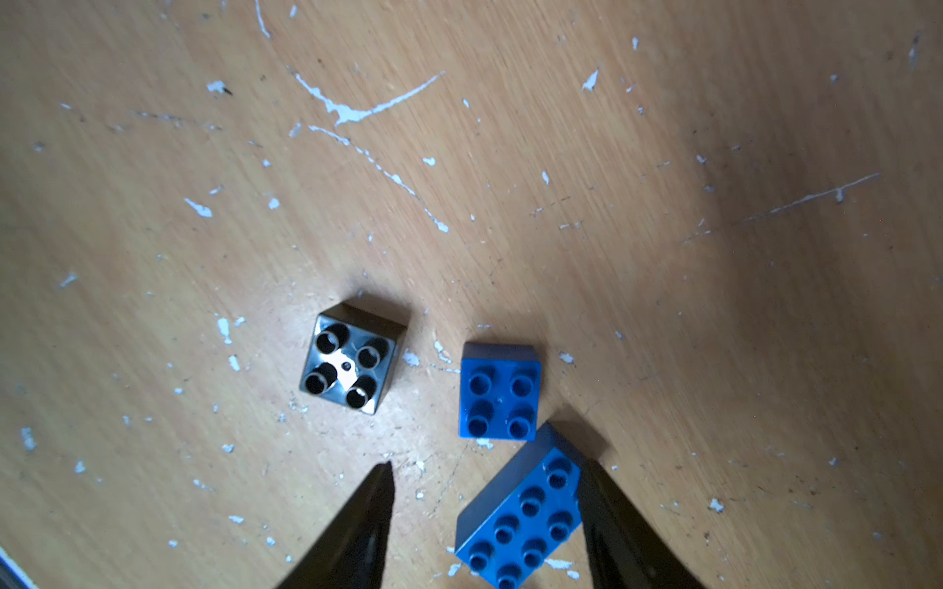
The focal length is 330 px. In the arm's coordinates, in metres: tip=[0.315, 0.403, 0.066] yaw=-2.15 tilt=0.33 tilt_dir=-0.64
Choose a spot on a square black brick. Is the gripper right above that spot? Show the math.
Square black brick: pixel (351, 360)
Spot straight below the gripper: (477, 419)
Gap right in the image ≈ -0.049 m
Gap up in the image ≈ 0.020 m
Image right, in the arm's axes = (cos(yaw), sin(yaw)) = (cos(-2.15), sin(-2.15)) = (-0.547, -0.837)
Image up, in the arm's axes = (-sin(yaw), cos(yaw)) = (0.837, -0.547)
Move = gap right * image right + gap up * image up = -0.049 * (-0.547, -0.837) + 0.020 * (0.837, -0.547) = (0.044, 0.030) m
Goal = tip + move = (0.315, 0.403) + (0.044, 0.030) = (0.359, 0.433) m
Distance to move = sqrt(0.044^2 + 0.030^2) = 0.053 m
Lined up (within 0.02 m)? 0.053 >= 0.02, so no
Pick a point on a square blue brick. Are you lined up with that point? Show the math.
Square blue brick: pixel (497, 393)
Spot straight below the gripper: (477, 419)
Gap right in the image ≈ 0.008 m
Gap up in the image ≈ 0.009 m
Image right, in the arm's axes = (cos(yaw), sin(yaw)) = (cos(-2.15), sin(-2.15)) = (-0.547, -0.837)
Image up, in the arm's axes = (-sin(yaw), cos(yaw)) = (0.837, -0.547)
Move = gap right * image right + gap up * image up = 0.008 * (-0.547, -0.837) + 0.009 * (0.837, -0.547) = (0.003, -0.012) m
Goal = tip + move = (0.315, 0.403) + (0.003, -0.012) = (0.318, 0.391) m
Distance to move = sqrt(0.003^2 + (-0.012)^2) = 0.012 m
Lined up (within 0.02 m)? 0.012 < 0.02, so yes
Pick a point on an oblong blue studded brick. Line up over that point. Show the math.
Oblong blue studded brick: pixel (521, 514)
Spot straight below the gripper: (477, 419)
Gap right in the image ≈ 0.019 m
Gap up in the image ≈ -0.039 m
Image right, in the arm's axes = (cos(yaw), sin(yaw)) = (cos(-2.15), sin(-2.15)) = (-0.547, -0.837)
Image up, in the arm's axes = (-sin(yaw), cos(yaw)) = (0.837, -0.547)
Move = gap right * image right + gap up * image up = 0.019 * (-0.547, -0.837) + (-0.039) * (0.837, -0.547) = (-0.043, 0.005) m
Goal = tip + move = (0.315, 0.403) + (-0.043, 0.005) = (0.272, 0.408) m
Distance to move = sqrt((-0.043)^2 + 0.005^2) = 0.043 m
Lined up to begin with (within 0.02 m)? 0.043 >= 0.02, so no
